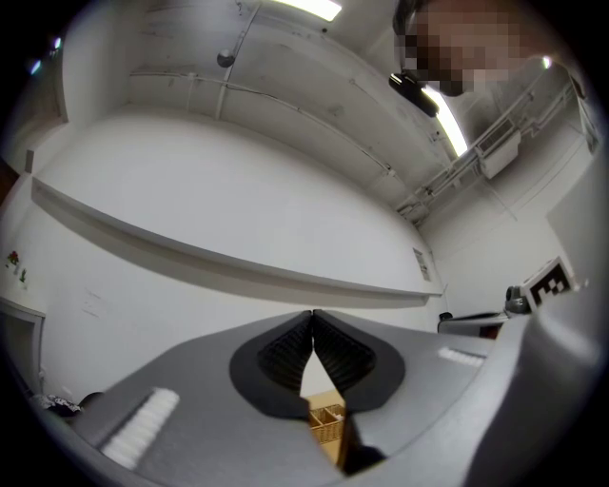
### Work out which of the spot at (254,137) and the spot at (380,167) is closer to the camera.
spot at (254,137)

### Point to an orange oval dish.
not in the image

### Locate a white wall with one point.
(239,220)

